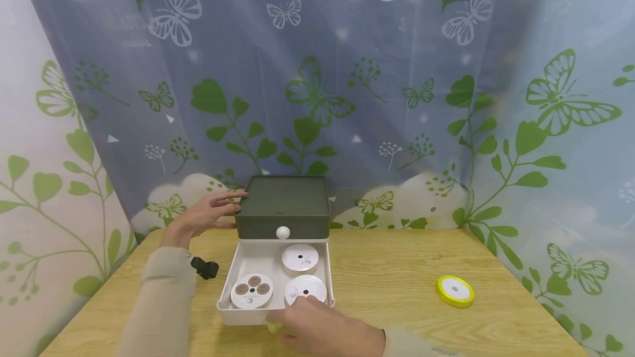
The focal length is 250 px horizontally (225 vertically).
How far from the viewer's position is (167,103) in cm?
57.4

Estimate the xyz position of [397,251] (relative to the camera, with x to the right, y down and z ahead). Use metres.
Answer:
(0.223, 0.225, 0.696)

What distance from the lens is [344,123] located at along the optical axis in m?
0.612

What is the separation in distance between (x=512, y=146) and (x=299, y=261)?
0.550m

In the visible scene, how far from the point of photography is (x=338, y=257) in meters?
0.675

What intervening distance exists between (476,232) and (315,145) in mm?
571

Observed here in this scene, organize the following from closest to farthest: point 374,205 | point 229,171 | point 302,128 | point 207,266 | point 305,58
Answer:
point 207,266
point 305,58
point 302,128
point 229,171
point 374,205

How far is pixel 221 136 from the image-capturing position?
2.016ft

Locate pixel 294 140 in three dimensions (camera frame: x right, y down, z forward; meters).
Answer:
(-0.057, -0.105, 0.622)

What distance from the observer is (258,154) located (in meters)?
0.645

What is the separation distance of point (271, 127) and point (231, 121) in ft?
0.308

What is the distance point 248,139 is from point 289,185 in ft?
0.540

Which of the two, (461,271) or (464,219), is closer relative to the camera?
(461,271)

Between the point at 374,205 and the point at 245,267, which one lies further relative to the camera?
the point at 374,205

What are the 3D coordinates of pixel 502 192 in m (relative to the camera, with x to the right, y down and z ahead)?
(0.469, 0.038, 0.634)

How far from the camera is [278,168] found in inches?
26.40

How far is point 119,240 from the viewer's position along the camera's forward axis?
0.639 meters

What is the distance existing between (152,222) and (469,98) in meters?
0.952

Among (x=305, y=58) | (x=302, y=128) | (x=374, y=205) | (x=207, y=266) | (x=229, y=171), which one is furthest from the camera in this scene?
(x=374, y=205)

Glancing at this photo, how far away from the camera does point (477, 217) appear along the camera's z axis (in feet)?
2.433

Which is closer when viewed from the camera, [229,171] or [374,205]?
[229,171]

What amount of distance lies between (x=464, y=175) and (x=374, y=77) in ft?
1.337

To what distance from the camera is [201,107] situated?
0.575 metres
